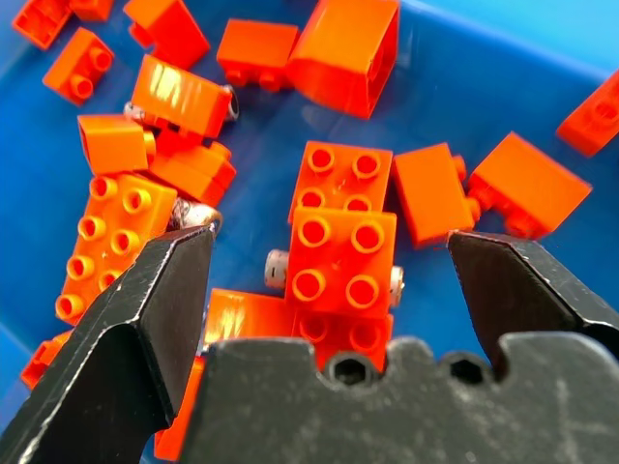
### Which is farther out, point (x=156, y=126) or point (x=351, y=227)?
point (x=156, y=126)

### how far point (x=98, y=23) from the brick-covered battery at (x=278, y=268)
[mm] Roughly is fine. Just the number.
175

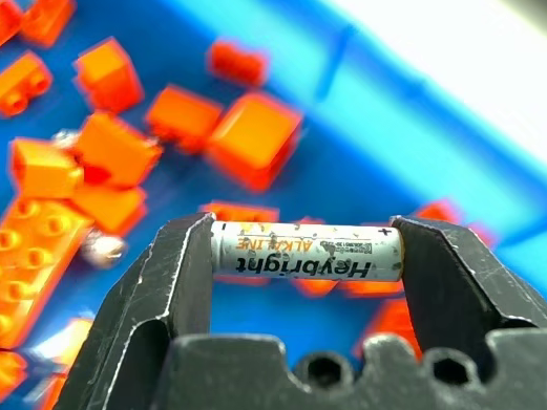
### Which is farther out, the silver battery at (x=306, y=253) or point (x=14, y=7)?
point (x=14, y=7)

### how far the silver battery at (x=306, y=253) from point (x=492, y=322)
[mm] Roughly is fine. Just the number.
48

